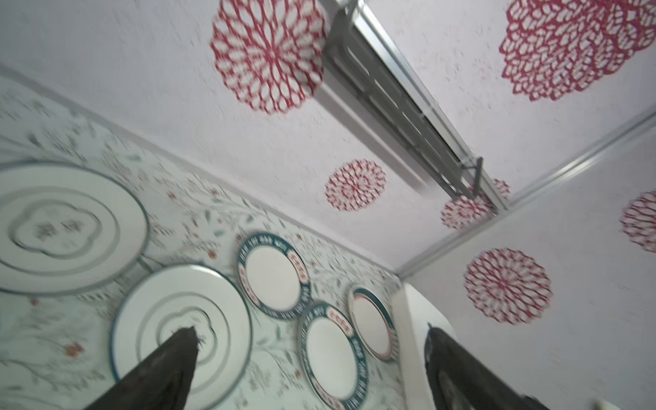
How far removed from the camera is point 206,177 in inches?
19.73

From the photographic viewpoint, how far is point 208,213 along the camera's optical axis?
45.1cm

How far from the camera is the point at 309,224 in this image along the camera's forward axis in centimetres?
67.4

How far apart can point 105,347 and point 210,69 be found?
0.404 m

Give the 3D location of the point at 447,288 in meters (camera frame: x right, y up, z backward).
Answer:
(0.416, -0.275, -0.878)

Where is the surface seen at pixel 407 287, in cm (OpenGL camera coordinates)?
(23.8, -23.6, -75.0)

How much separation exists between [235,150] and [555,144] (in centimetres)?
83.0

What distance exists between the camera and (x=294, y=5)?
37.6 cm

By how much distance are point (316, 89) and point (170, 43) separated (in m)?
0.253

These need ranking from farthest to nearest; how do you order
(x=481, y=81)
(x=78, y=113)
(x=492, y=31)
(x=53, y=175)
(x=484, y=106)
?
(x=484, y=106)
(x=481, y=81)
(x=492, y=31)
(x=78, y=113)
(x=53, y=175)

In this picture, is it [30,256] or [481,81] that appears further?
[481,81]

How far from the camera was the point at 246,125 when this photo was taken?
0.489 metres

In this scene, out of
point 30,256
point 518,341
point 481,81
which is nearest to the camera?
point 30,256

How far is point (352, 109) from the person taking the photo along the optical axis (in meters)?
0.509

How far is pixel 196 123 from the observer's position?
46.7cm

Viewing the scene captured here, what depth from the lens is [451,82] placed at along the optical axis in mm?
510

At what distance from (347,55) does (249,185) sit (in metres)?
0.357

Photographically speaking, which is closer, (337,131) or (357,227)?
(337,131)

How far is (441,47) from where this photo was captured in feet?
1.510

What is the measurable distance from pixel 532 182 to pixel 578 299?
0.312m

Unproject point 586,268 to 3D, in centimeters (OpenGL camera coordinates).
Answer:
(65.3, -15.0, -65.4)

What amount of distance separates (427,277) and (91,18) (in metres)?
1.078

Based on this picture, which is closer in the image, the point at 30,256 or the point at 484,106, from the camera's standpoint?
the point at 30,256
